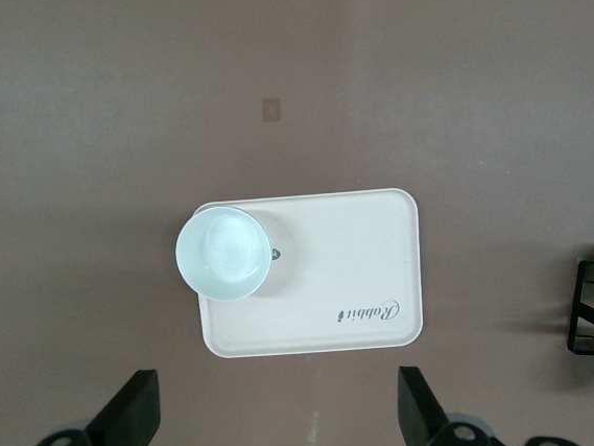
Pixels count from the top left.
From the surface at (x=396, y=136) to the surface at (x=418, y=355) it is 308 millimeters.
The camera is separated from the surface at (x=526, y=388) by 568 millimeters.
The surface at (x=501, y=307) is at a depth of 556 millimeters.
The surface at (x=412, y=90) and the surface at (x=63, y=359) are 622 millimeters apart.
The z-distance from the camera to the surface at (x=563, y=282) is 547 millimeters.
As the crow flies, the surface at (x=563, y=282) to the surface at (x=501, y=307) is 90 millimeters.
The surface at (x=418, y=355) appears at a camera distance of 569 millimeters.
